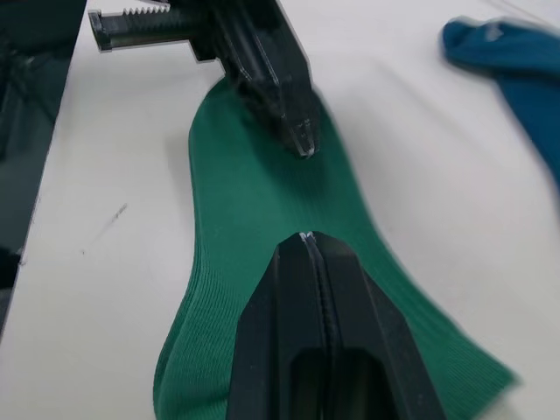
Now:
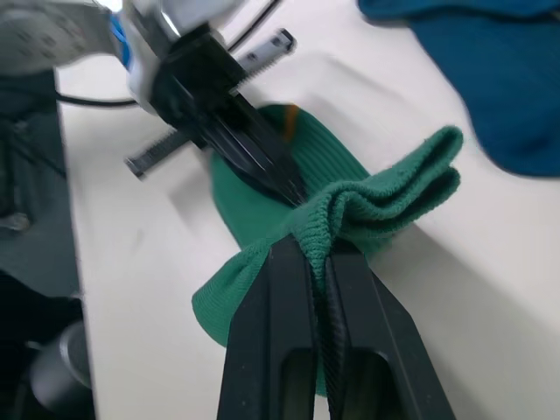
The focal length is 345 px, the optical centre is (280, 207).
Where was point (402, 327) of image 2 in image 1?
on the gripper
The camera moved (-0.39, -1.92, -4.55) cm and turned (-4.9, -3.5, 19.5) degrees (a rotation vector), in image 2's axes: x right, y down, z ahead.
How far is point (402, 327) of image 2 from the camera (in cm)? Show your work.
In image 1: it moves with the camera, so can't triangulate
Depth ≈ 6.3 cm
